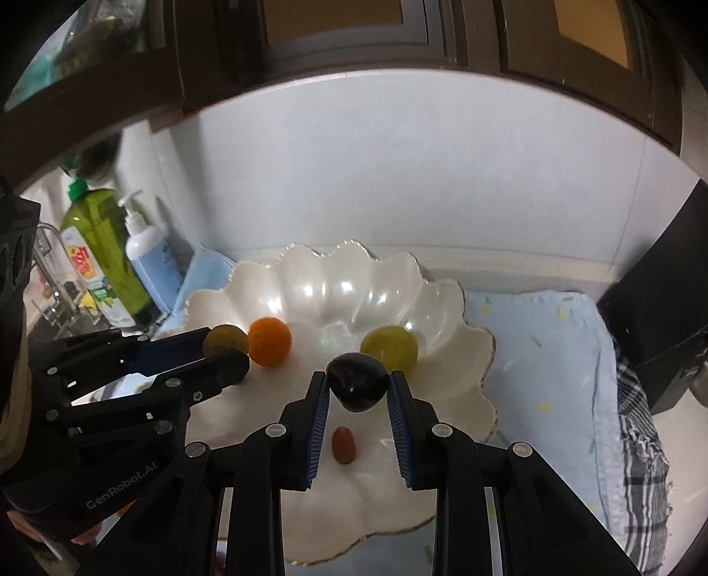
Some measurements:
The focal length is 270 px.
Input: Say the depth of the spot at column 422, row 496. (in centimeters) Leave out the unit.
Output: 11.9
Input: From where this photo was taken, how far away is the small red oblong fruit near column 344, row 443, in centimeters? Leave out the unit.
Output: 17.9
Input: What's the straight distance from the spot at column 480, row 172 over to the green fruit near column 389, row 348, in centimeters? Leave out the unit.
Output: 18.6
Input: I want to know how far the green fruit near column 389, row 348 is from the camera. (in centimeters) Leave out the unit.
Output: 20.6
Input: As seen in the photo, which lies farther from the camera: the white scalloped bowl near column 460, row 319 or the blue pump bottle near column 148, row 252?
Output: blue pump bottle
Input: Can you tell how far the orange fruit near column 269, row 341 is from the camera, in centimeters? Leave out the unit.
Output: 23.5
Input: Does the spot at column 477, row 280 lie farther from the camera than the spot at column 339, row 366?
Output: Yes.
Input: How far does the dark purple plum near column 357, row 387 lie from the point of view of this shot, in centimeters? Leave out the unit.
Output: 11.0
